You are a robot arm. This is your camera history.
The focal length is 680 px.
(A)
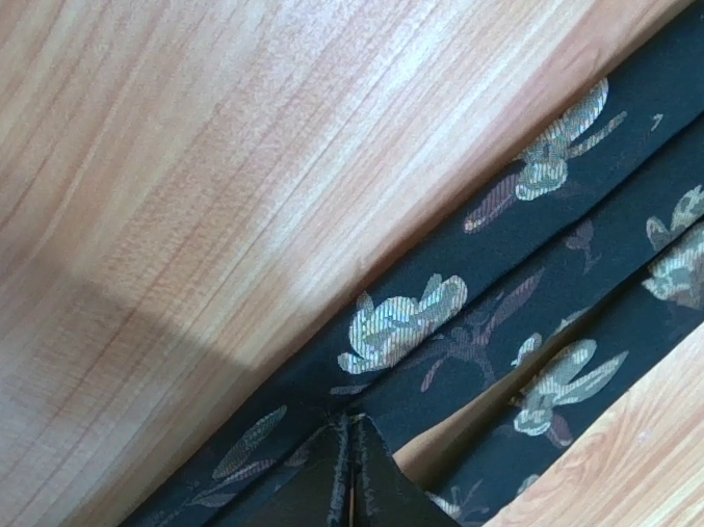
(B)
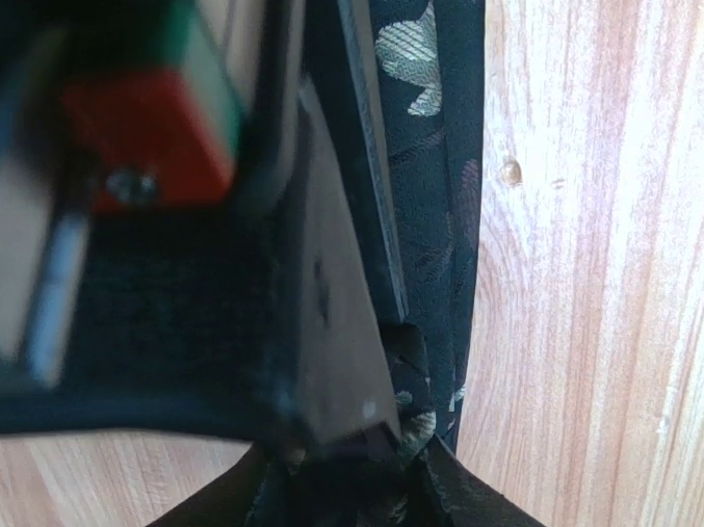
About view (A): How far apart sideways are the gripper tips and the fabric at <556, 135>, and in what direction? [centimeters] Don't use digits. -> right: four centimetres
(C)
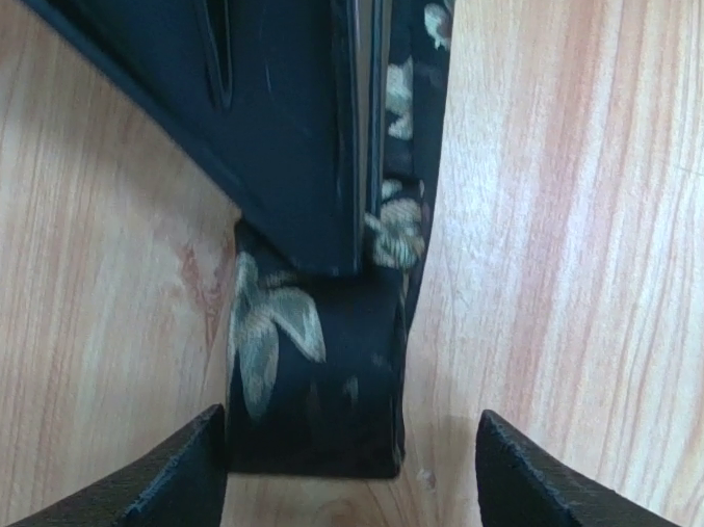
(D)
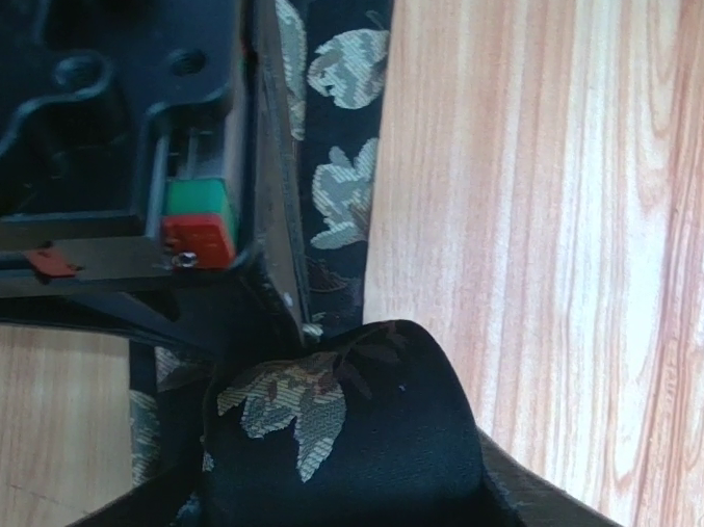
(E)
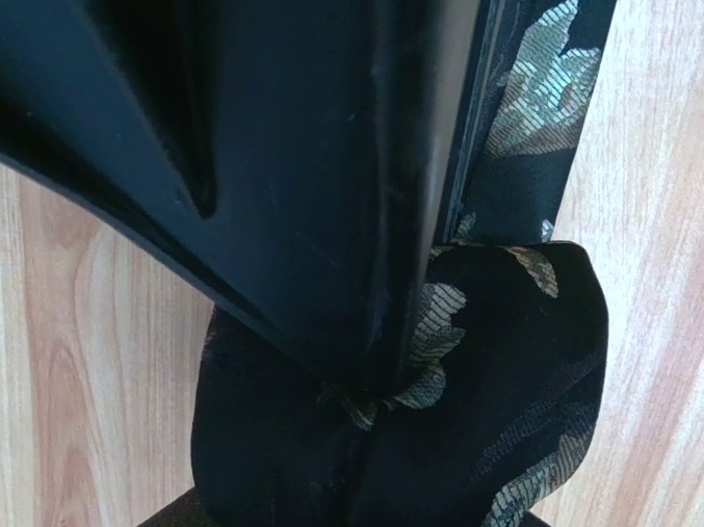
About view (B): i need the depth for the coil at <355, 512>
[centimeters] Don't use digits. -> twelve centimetres
